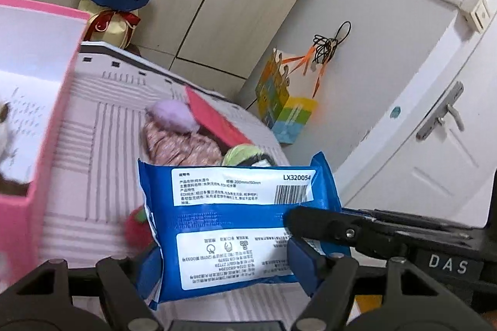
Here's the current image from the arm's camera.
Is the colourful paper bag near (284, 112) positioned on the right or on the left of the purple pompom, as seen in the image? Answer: right
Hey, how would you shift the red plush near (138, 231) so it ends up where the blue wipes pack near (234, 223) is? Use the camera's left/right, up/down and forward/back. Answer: 81 mm to the right, 23 mm up, 89 mm back
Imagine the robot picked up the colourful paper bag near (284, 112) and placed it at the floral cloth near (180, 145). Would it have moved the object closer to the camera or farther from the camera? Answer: closer
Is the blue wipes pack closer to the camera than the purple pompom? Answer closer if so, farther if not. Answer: closer
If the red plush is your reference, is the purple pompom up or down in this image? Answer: up
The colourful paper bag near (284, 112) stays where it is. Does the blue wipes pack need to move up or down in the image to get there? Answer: up
